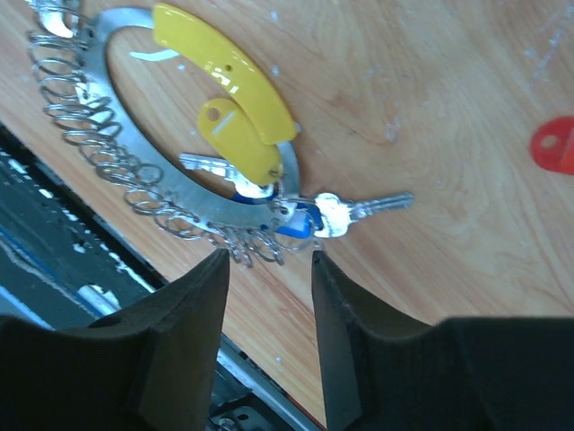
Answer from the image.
Operator: Keeping the yellow tag at (x=224, y=125) where it is, which way must the red tag at (x=552, y=139) be moved to reach it, right or left?
[A] left [B] right
Robot: A
Operator: Can you tell me if the blue-tagged key at (x=300, y=226) is right or left of the red tag at (x=552, y=139) in this shot?
[A] left [B] right
Robot: A
Operator: Down or up: in the picture, where is the blue-tagged key at (x=300, y=226) compared with the yellow tag at (x=224, y=125)?
[A] down [B] up
Robot: A
Operator: On the screen, which way vertically is the blue-tagged key at (x=300, y=226) from the red tag at (x=552, y=139)? Up or down?
[A] up [B] down
Robot: B
